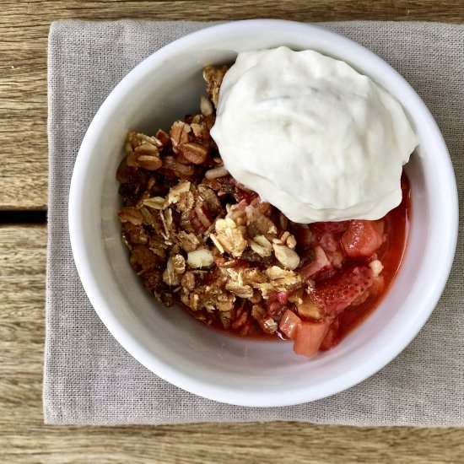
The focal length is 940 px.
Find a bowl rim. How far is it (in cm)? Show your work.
Location: (132, 340)
Opposite edges: (109, 97), (379, 367)
Size in pixels = √((379 - 109)² + (367 - 97)²) = 382 px
Real size ≈ 12.8 cm
Depth = focal length · real size / size in pixels = 940 · 12.8 / 382 = 31.5 cm
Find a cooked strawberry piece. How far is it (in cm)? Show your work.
Location: (342, 289)
Opposite edges: (316, 304), (371, 271)
Size in pixels = √((371 - 316)² + (304 - 271)²) = 64 px
Real size ≈ 2.2 cm
Depth = focal length · real size / size in pixels = 940 · 2.2 / 64 = 32.3 cm
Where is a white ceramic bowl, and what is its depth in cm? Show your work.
Location: (180, 331)
Opposite edges: (96, 115), (400, 351)
Size in pixels = √((400 - 96)² + (351 - 115)²) = 385 px
Real size ≈ 13.1 cm
Depth = focal length · real size / size in pixels = 940 · 13.1 / 385 = 32.0 cm
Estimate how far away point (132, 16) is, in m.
0.363
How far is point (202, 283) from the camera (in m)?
0.331
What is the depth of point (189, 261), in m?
0.327
